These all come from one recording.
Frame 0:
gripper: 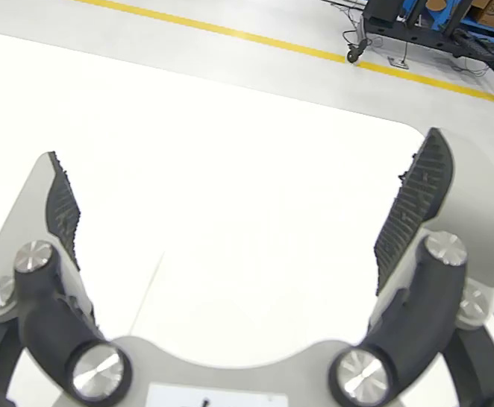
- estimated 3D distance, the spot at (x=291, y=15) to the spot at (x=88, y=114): 2360 mm.
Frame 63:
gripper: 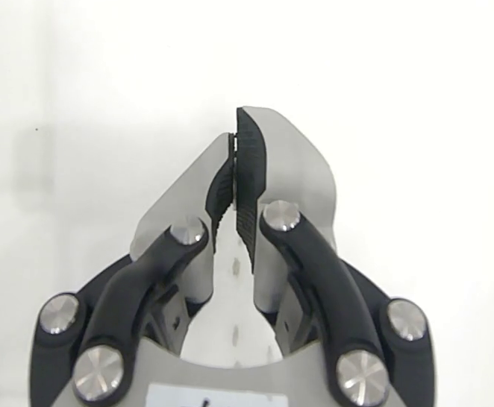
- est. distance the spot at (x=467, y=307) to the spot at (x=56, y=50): 247 mm.
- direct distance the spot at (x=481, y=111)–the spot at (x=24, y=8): 241 mm.
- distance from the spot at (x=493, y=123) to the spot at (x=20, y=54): 246 mm.
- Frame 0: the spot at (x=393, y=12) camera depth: 2071 mm.
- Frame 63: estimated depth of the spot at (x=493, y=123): 187 mm.
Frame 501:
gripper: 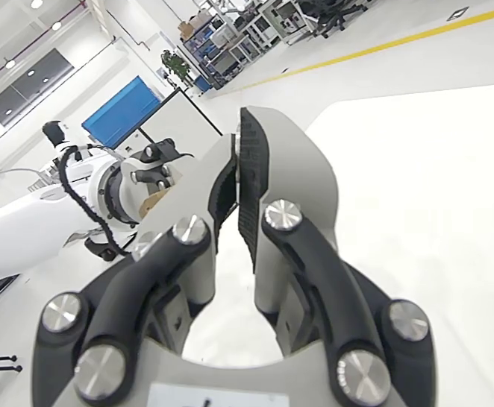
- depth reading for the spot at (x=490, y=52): 1794 mm.
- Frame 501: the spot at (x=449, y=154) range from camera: 375 mm.
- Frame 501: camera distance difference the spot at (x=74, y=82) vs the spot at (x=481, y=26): 4529 mm.
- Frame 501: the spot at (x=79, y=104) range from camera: 6681 mm.
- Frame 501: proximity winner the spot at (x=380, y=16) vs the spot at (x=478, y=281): The spot at (x=478, y=281).
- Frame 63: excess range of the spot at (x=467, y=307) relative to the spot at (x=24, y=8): 49 mm.
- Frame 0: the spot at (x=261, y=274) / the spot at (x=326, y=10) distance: 2734 mm.
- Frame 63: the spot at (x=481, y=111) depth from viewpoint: 186 mm.
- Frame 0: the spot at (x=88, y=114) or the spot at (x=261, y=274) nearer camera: The spot at (x=261, y=274).
